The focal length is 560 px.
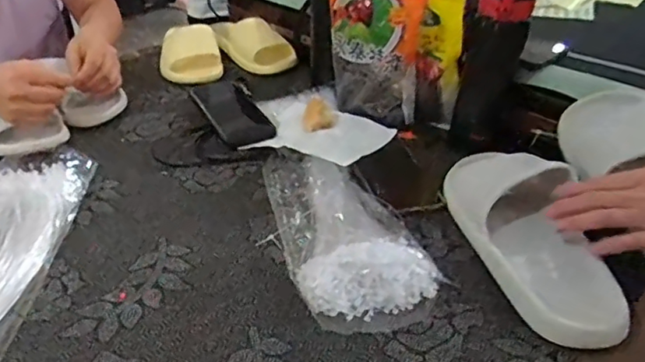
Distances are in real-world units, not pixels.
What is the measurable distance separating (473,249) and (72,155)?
483 millimetres

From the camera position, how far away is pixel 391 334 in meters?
0.498

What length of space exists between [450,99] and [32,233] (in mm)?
526

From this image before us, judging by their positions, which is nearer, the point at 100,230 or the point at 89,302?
the point at 89,302

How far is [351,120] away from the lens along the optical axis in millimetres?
769

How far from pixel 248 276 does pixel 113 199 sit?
226 mm

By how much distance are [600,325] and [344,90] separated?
1.502 ft

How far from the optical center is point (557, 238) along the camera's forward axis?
556 mm

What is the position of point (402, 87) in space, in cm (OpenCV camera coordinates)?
(10.5, -12.4, 75.4)

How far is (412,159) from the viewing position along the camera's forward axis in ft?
2.627

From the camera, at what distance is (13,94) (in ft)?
2.344

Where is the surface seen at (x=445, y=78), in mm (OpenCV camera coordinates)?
(155, -130, 720)

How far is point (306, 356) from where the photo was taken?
480 mm

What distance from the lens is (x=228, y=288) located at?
0.546 metres

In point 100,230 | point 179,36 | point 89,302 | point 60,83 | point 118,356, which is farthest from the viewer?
point 179,36

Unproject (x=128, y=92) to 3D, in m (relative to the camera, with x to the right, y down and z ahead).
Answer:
(-0.324, -0.148, 0.918)

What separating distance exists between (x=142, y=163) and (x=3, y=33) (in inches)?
19.42

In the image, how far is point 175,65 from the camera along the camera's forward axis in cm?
95.1

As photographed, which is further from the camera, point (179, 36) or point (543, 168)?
point (179, 36)

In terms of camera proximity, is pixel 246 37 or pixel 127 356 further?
pixel 246 37

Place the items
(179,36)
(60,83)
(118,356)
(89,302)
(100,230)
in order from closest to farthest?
(118,356)
(89,302)
(100,230)
(60,83)
(179,36)

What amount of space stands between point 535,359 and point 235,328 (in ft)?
0.837

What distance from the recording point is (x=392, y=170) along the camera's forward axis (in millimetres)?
813
